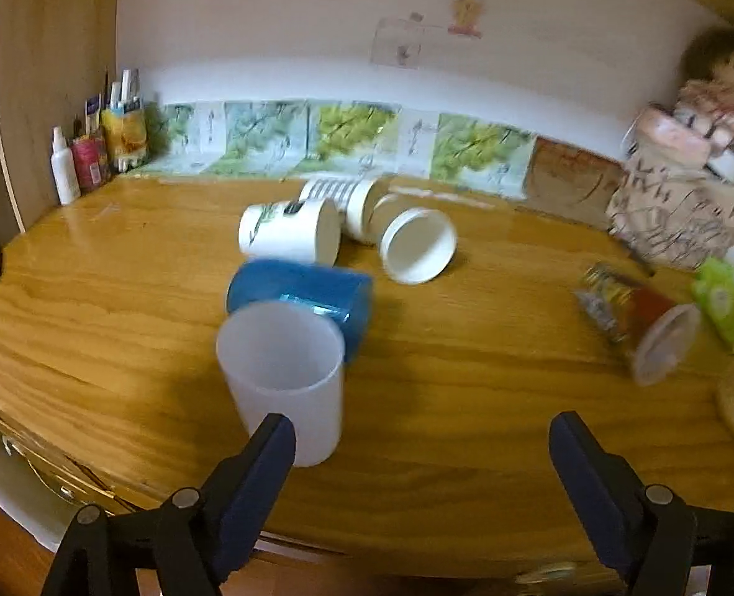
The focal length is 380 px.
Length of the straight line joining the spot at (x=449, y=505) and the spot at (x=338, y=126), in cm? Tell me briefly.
roughly 54.8cm
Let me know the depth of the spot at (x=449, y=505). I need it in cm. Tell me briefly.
Its depth is about 20.2cm.
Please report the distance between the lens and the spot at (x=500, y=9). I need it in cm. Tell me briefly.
Depth: 40.6cm.
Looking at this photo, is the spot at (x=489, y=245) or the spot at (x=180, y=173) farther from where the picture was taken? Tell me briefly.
The spot at (x=180, y=173) is deeper.
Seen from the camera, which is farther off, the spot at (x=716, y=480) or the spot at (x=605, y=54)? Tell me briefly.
That's the spot at (x=605, y=54).
